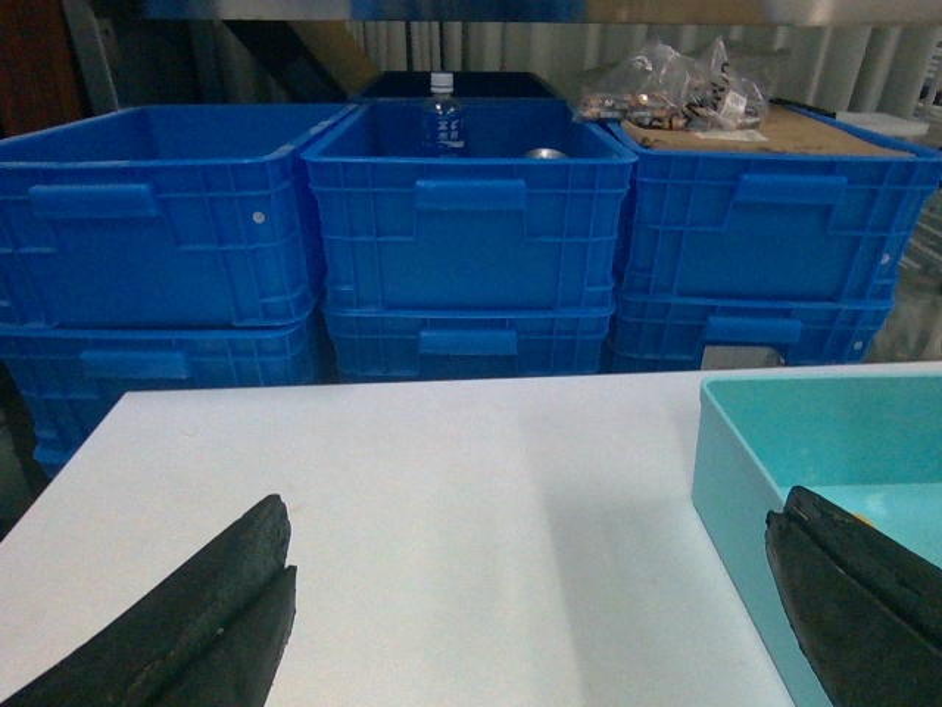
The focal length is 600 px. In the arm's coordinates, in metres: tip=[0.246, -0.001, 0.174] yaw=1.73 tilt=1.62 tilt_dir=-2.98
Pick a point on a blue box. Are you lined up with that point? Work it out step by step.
Blue box: pixel (733, 472)
Where the gripper would land if lowered vertically: below the image
Gap right in the image ≈ 0.149 m
Gap up in the image ≈ 0.220 m
Image right, in the arm's axes = (cos(yaw), sin(yaw)) = (cos(1.73), sin(1.73)) = (-0.159, 0.987)
Image up, in the arm's axes = (-sin(yaw), cos(yaw)) = (-0.987, -0.159)
Move = gap right · image right + gap up · image up = 0.149 · (-0.159, 0.987) + 0.220 · (-0.987, -0.159) = (-0.241, 0.112) m
Target = tip + move = (0.246, -0.001) + (-0.241, 0.112) = (0.005, 0.111) m
Distance to move = √((-0.241)² + 0.112²) = 0.266 m
Lined up (within 0.02 m)? 0.266 ≥ 0.02, so no
